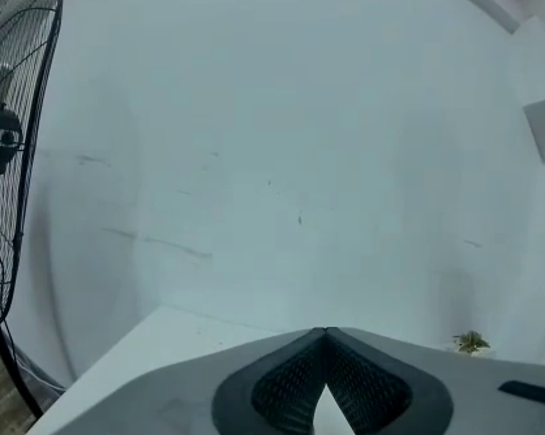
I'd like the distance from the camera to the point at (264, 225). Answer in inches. 15 inches
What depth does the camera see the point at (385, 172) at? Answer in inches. 14 inches
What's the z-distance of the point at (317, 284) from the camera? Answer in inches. 15 inches
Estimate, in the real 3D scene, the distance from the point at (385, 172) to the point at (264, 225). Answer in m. 0.27 meters
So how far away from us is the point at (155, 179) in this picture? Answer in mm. 397 millimeters
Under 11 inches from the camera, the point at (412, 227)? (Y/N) N
